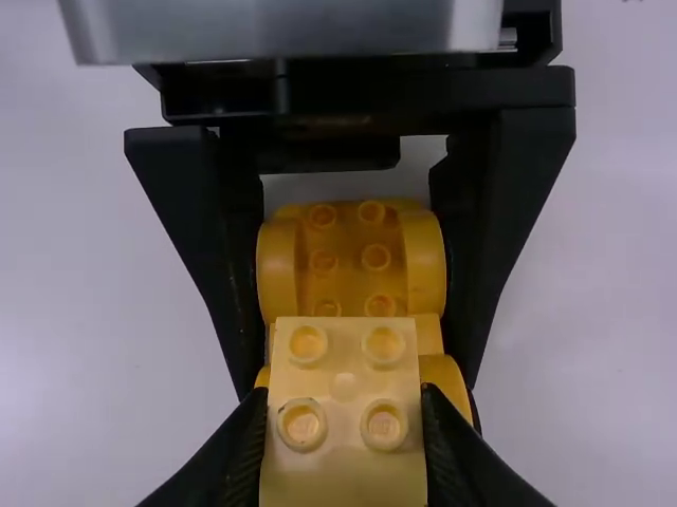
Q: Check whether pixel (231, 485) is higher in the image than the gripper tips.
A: no
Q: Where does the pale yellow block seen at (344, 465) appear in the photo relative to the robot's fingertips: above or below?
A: below
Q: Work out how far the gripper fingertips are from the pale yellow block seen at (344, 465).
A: 1.6cm
